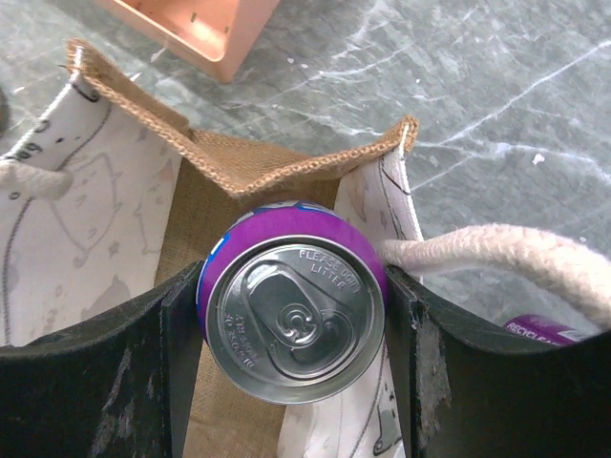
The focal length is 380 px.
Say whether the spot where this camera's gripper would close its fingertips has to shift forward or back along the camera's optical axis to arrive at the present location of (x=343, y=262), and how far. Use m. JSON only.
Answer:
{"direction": "back", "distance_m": 0.037}

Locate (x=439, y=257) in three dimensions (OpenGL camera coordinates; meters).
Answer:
(0.039, -0.009, -0.115)

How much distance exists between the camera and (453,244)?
0.109m

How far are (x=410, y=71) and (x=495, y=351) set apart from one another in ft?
0.873

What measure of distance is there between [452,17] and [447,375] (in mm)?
292

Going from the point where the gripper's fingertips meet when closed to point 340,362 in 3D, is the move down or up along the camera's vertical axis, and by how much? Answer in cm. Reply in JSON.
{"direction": "down", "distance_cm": 2.6}

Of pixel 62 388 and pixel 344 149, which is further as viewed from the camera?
pixel 344 149

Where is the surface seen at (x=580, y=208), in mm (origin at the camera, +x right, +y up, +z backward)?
(218, 14, -302)

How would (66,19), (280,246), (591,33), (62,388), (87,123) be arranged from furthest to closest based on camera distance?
(591,33) > (66,19) > (87,123) > (280,246) > (62,388)

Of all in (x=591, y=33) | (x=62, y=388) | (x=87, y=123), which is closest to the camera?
(x=62, y=388)

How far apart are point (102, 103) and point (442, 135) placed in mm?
235

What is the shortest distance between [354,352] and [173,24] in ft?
0.858

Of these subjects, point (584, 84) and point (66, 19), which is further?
point (584, 84)

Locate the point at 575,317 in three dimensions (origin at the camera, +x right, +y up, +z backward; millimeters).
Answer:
(216, -75, -306)

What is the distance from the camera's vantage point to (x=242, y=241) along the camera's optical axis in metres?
0.113

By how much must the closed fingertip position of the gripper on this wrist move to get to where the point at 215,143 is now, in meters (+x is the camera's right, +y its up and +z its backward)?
(-0.065, 0.075, -0.114)

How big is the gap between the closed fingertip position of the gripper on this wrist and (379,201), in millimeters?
40

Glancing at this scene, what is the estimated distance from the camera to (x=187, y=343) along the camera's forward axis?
10.9cm

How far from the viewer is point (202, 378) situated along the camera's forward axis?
0.274 m

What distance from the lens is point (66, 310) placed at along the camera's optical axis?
144mm

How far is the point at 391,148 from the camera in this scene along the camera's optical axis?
0.419 ft

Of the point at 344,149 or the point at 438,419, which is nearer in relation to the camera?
the point at 438,419

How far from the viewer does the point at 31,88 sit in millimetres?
261

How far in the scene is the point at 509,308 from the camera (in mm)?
300

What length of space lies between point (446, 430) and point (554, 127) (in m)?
0.298

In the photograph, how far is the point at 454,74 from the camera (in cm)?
28.7

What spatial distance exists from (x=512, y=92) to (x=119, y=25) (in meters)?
0.298
